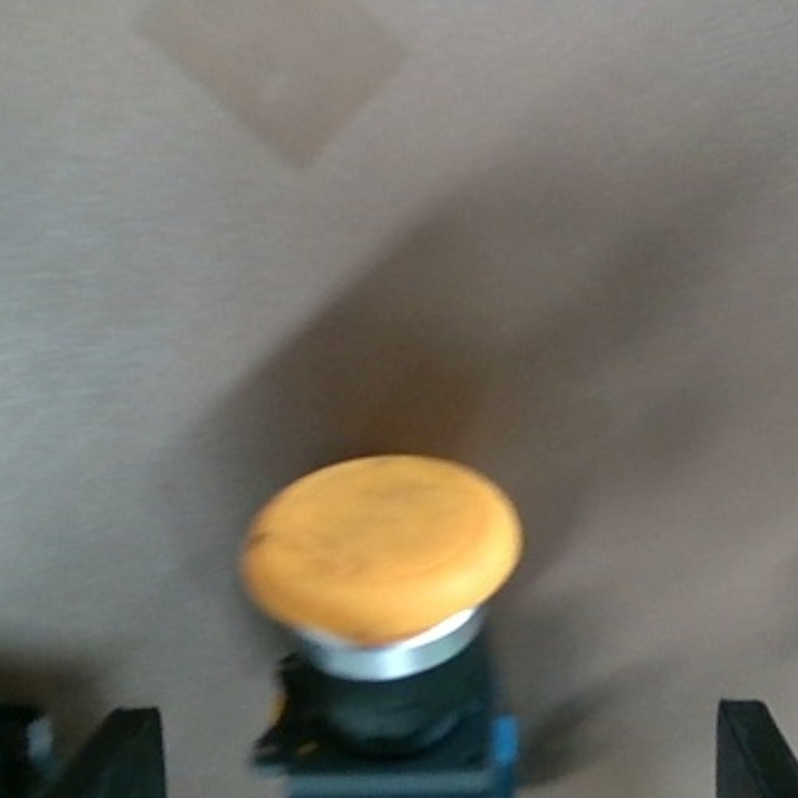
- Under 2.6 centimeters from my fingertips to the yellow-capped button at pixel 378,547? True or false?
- false
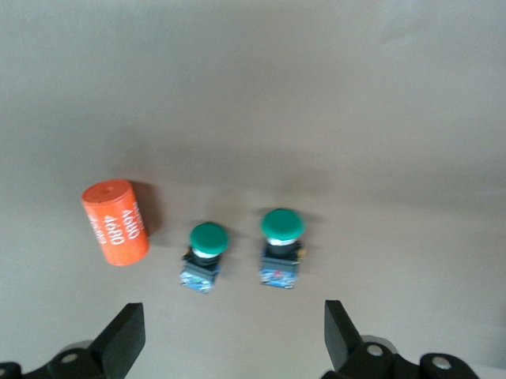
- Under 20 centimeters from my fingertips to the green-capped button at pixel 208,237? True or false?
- true
